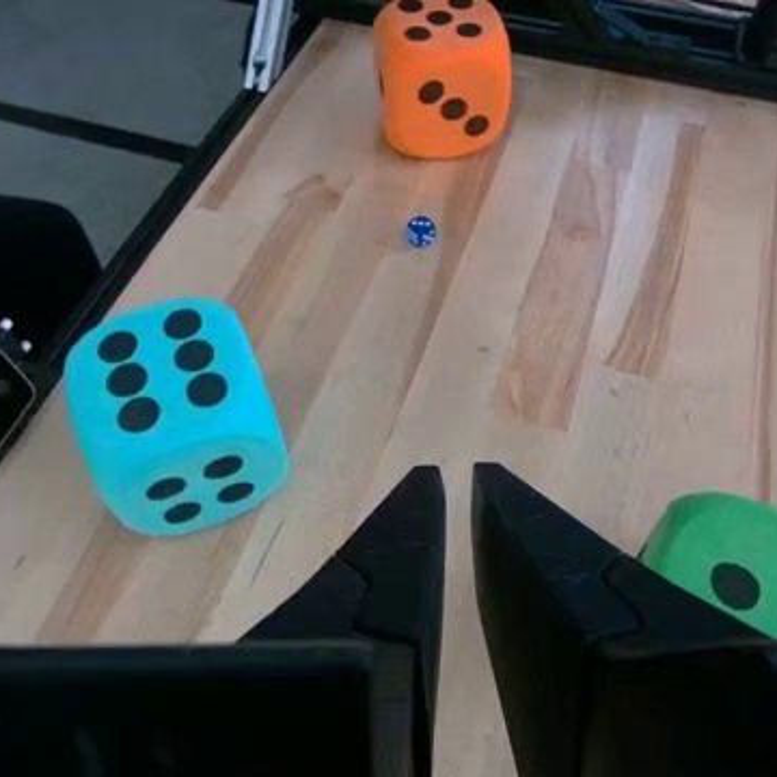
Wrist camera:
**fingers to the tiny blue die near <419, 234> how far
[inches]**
13.7 inches

